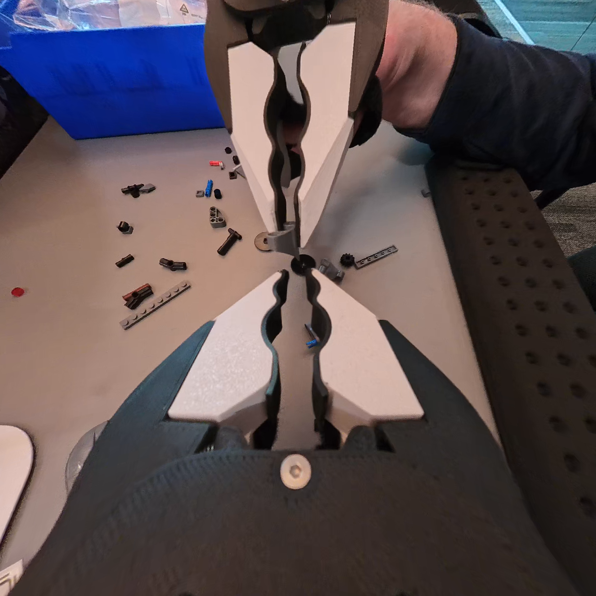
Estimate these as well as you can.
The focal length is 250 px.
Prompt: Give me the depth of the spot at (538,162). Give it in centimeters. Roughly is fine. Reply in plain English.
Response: The depth of the spot at (538,162) is 28 centimeters.

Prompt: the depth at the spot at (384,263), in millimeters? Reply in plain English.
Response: The spot at (384,263) is at a depth of 246 millimeters.

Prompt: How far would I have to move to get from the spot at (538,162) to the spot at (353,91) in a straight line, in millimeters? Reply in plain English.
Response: The spot at (538,162) and the spot at (353,91) sit about 295 millimeters from each other.

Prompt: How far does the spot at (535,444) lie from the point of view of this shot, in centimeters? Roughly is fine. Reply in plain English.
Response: From the lens, the spot at (535,444) is about 16 centimeters away.

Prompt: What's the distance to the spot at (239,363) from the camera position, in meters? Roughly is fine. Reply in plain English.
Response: Along the camera's viewing axis, the spot at (239,363) is 0.08 meters out.

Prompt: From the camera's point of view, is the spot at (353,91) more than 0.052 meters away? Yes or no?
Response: yes

